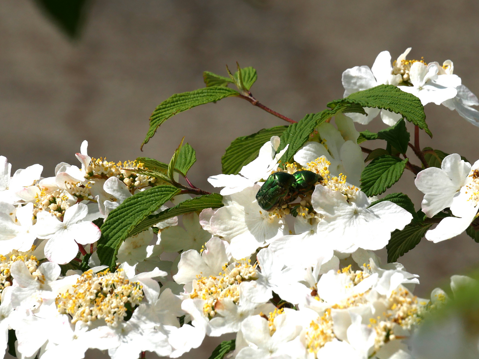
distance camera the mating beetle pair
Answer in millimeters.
183
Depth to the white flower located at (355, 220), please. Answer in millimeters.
187
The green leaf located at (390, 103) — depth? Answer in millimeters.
203
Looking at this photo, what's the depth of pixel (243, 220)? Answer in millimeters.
200
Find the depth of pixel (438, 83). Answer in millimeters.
236
